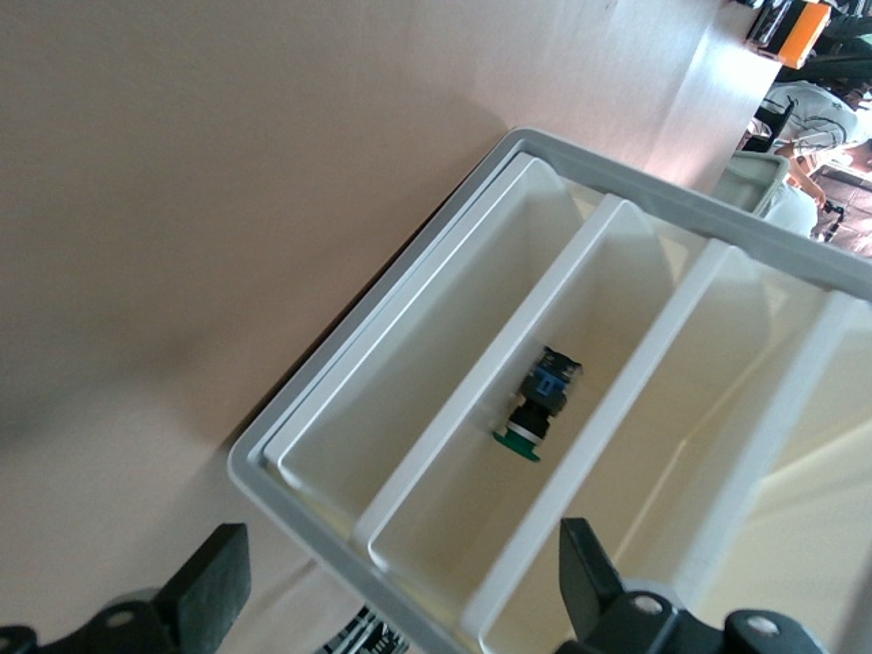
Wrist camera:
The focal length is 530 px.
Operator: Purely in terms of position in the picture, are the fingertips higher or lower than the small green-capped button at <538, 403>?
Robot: Lower
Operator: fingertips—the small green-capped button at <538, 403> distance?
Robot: Around 21.1 centimetres
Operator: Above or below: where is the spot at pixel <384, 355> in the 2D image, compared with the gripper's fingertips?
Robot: Above
